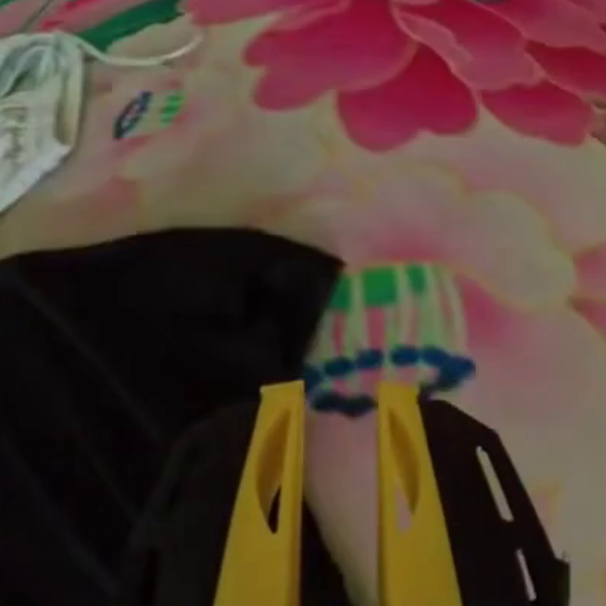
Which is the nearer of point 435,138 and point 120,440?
point 120,440

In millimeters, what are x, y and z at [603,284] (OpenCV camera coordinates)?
(218, -23, 265)

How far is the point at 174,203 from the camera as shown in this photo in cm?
33.2

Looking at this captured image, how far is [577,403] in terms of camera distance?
0.746 feet

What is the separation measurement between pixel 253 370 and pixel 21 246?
262 mm

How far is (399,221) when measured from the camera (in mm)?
302

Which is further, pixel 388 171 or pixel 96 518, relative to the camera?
pixel 388 171

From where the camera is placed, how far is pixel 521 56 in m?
0.41

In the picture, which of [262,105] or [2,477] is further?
[262,105]

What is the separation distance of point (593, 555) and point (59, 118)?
58.7 cm

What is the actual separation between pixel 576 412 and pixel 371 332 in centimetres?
14.2

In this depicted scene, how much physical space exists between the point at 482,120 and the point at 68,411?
40.3 cm

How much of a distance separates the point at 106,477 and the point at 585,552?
0.29 meters

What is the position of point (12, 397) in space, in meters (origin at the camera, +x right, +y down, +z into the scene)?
(-0.209, 0.057, 0.260)

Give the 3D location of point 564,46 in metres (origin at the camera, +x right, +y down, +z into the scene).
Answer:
(0.307, -0.334, 0.422)

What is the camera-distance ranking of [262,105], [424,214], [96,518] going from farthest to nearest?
[262,105] → [424,214] → [96,518]

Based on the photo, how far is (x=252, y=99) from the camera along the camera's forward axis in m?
0.39

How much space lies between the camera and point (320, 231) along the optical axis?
0.999 feet

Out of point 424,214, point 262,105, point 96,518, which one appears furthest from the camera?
point 262,105

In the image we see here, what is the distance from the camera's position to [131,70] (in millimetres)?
445

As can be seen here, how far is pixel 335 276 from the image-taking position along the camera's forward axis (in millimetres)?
274

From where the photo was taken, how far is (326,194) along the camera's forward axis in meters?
0.32

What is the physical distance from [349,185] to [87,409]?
0.800 feet
